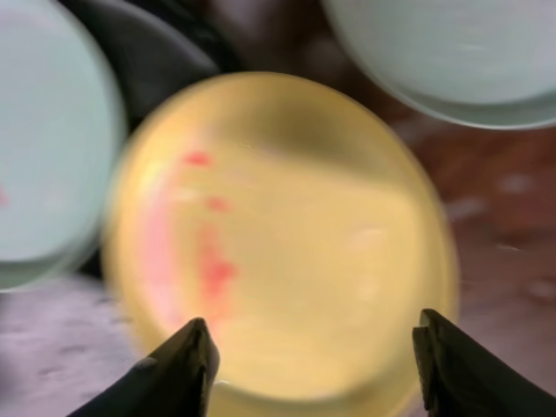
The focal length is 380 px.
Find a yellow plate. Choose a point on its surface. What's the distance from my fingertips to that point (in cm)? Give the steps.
Where the fingertips would meet: pixel (302, 345), depth ≈ 9.5 cm
Yellow plate: pixel (284, 220), depth ≈ 21.8 cm
Ahead = object depth - fingertip depth = 21.8 - 9.5 = 12.3 cm
Right of the fingertips ≈ -1.1 cm
Down from the fingertips ≈ -2.7 cm
Straight-line distance = √(ahead² + right² + down²) = √(12.3² + (-1.1)² + (-2.7)²) = 12.6 cm
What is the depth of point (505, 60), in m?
0.196
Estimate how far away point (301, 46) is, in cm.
21.0
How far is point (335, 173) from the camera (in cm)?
21.2
